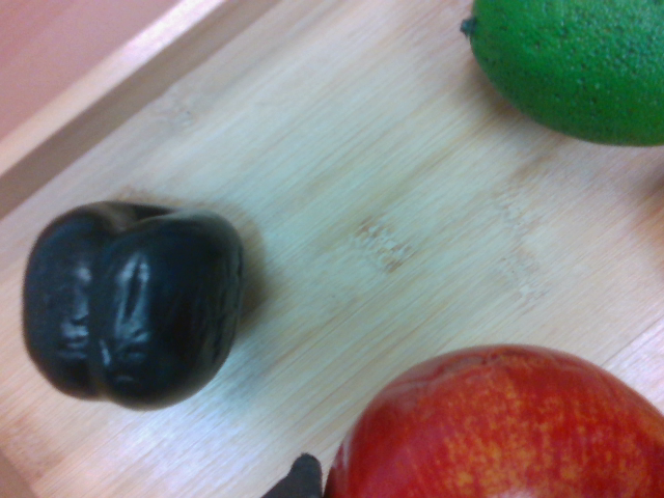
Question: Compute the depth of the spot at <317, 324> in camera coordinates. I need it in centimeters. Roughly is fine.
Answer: About 22cm from the camera.

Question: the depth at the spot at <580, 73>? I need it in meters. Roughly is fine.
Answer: About 0.17m from the camera.

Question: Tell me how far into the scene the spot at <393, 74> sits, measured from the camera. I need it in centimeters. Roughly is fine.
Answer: Roughly 22cm.

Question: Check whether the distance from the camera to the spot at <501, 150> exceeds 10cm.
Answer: Yes

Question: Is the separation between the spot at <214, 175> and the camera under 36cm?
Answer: Yes

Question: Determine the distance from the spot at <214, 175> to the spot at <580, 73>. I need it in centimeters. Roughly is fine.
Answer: Somewhere around 12cm.

